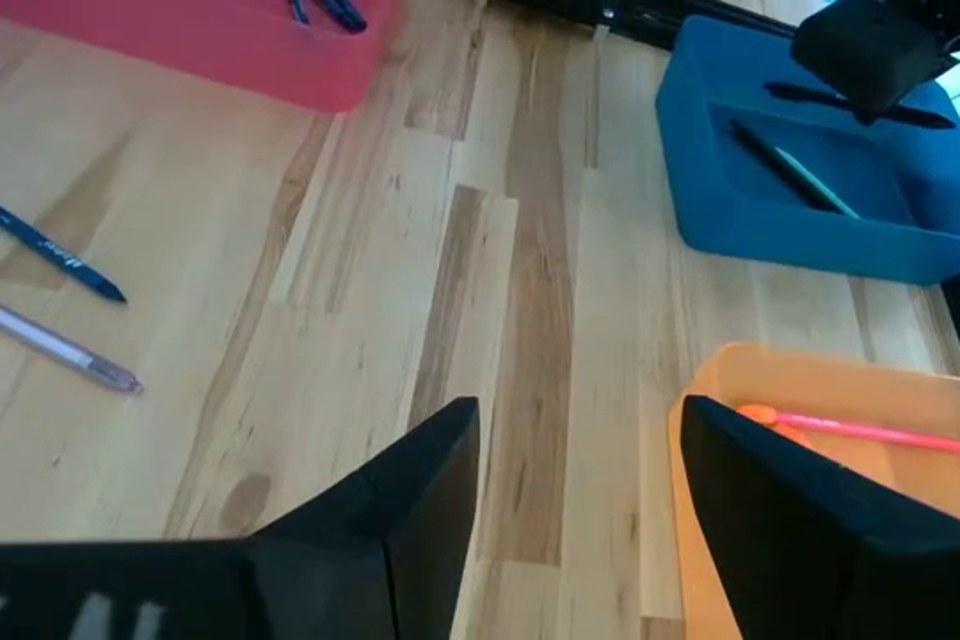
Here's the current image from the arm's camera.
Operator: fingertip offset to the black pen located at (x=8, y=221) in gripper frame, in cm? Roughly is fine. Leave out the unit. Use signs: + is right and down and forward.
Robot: -28, 0, 19
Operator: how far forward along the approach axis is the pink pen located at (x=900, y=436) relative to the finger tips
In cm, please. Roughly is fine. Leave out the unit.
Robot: 24
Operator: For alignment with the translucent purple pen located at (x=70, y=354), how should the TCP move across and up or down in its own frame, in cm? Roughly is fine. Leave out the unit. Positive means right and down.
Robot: -23, 5
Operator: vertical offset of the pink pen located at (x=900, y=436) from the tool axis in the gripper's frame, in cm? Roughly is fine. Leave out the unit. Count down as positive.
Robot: 15
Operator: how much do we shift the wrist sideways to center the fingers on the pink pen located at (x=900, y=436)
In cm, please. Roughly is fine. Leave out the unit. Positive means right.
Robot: 23
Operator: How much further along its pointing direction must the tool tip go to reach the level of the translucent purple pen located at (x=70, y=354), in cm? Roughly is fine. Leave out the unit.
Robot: 15
